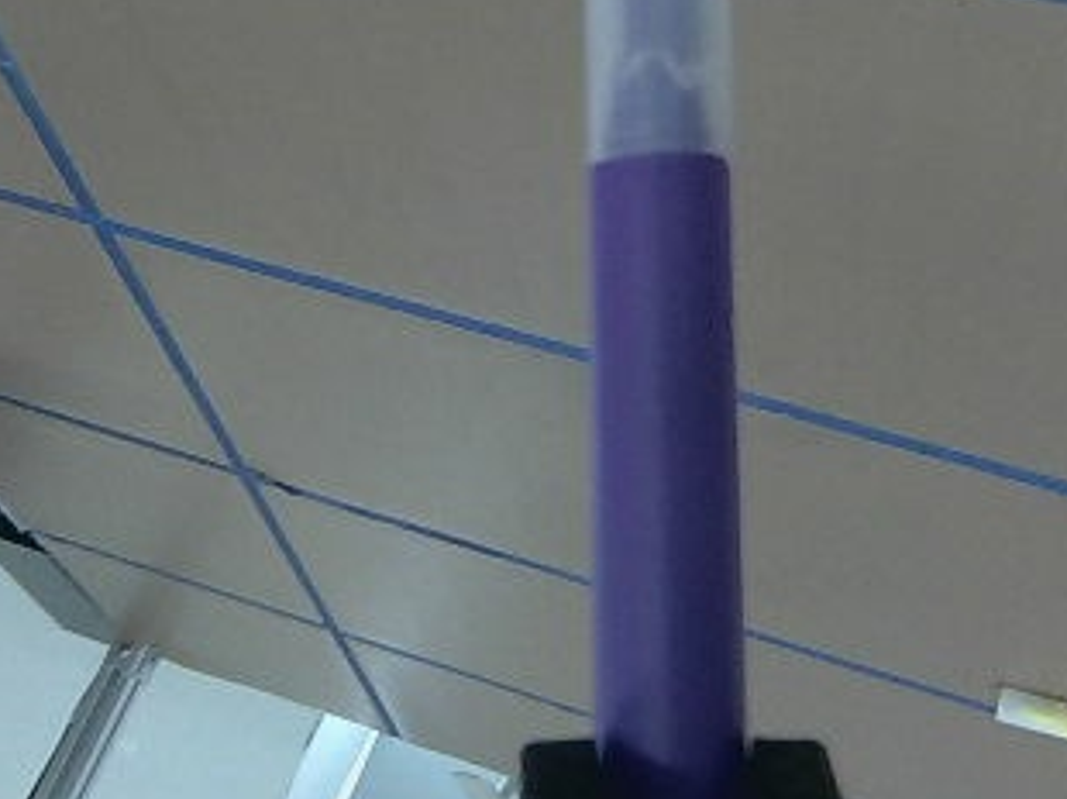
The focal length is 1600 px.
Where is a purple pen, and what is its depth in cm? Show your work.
Pixel: (659, 12)
Edge pixels: (597, 453), (734, 449)
Size in the image = sqrt((734 - 597)^2 + (453 - 449)^2) = 137 px
Actual size ≈ 1.4 cm
Depth = focal length * actual size / size in the image = 1600 * 1.4 / 137 = 16.4 cm
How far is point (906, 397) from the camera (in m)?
0.541
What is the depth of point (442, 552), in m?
0.843
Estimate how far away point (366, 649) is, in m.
1.054
